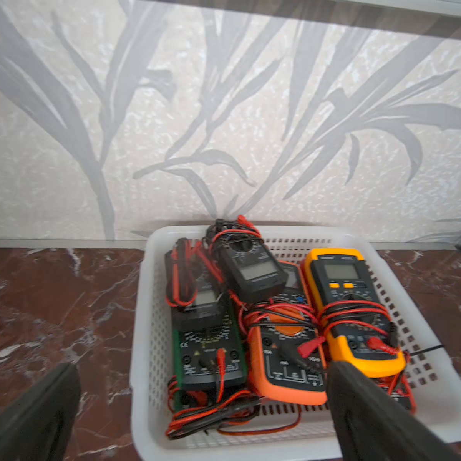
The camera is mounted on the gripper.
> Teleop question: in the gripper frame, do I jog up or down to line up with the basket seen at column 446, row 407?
In the gripper's frame, the vertical direction toward the basket seen at column 446, row 407 is down.
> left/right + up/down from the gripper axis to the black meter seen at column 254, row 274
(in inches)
It's 2.4 in to the right and 3.7 in down.
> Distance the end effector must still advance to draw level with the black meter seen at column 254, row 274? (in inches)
7.3 in in the pointing direction.
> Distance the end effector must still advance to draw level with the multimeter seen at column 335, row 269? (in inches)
8.2 in in the pointing direction.
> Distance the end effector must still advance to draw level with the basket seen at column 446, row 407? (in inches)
4.0 in in the pointing direction.
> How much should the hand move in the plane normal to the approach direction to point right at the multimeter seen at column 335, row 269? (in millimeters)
To center the multimeter seen at column 335, row 269 on the tool axis, the gripper moves 170 mm to the right and 104 mm down.
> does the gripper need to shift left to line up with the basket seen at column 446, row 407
nope
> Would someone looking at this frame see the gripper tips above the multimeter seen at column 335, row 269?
Nope.
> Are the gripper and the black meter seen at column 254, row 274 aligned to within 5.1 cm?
nope
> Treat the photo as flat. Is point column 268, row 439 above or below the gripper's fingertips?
Point column 268, row 439 appears below the gripper's fingertips in the photo.
